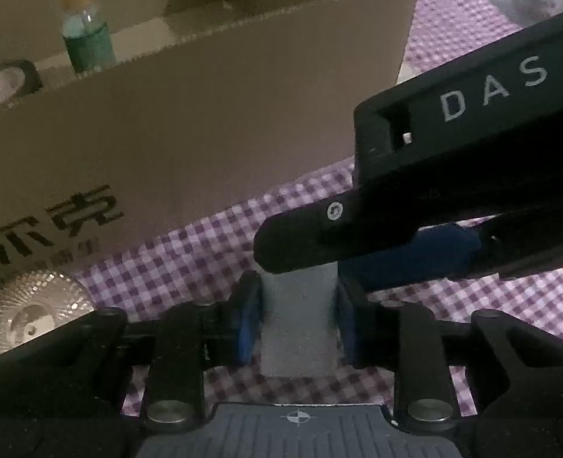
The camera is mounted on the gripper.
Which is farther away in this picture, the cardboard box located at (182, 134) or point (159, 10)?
point (159, 10)

